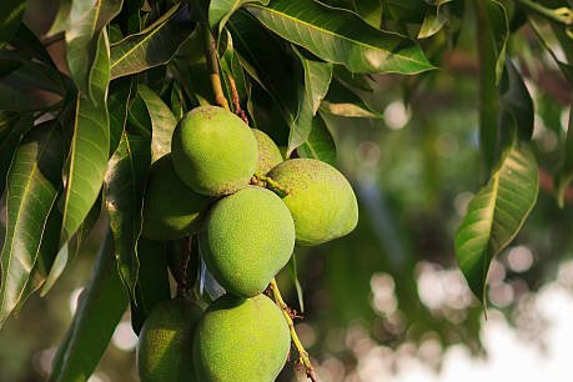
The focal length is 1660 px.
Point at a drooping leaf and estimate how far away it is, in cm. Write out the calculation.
Position in the image: (88, 147)
Edge pixels: (63, 245), (105, 35)
Apparent span = sqrt((105 - 63)**2 + (245 - 35)**2) = 214 px
Actual span ~ 17.0 cm
Distance from the camera = focal length * actual span / apparent span = 1660 * 17.0 / 214 = 131.9 cm
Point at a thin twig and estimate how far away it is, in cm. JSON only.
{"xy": [308, 367], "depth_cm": 137.2}
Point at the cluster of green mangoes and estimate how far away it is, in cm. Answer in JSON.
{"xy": [232, 256], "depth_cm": 129.6}
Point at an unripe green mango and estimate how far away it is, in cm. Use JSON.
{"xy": [170, 355], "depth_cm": 138.1}
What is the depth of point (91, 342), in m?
1.60
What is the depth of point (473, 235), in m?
1.60
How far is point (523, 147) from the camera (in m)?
1.70
